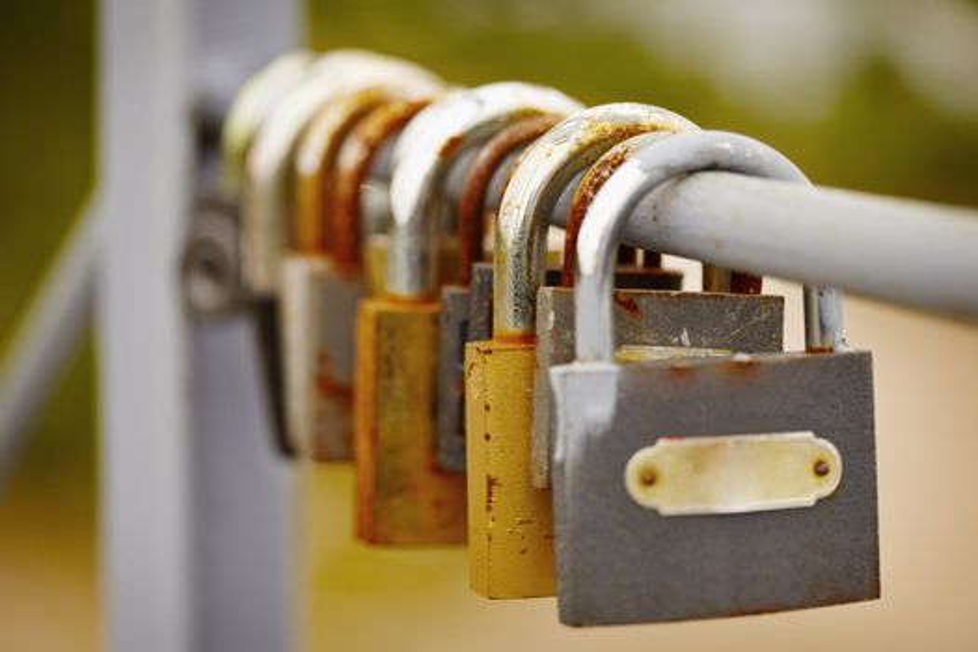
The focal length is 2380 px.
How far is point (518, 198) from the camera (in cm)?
39.4
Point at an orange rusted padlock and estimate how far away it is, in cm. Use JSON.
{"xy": [414, 323], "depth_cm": 45.5}
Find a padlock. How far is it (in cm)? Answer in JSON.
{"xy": [708, 446], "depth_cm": 36.4}
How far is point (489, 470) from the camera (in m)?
0.392
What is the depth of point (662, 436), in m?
0.363
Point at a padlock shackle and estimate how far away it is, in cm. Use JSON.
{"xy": [638, 190], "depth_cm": 35.9}
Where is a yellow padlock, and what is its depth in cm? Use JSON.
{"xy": [515, 358], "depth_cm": 39.2}
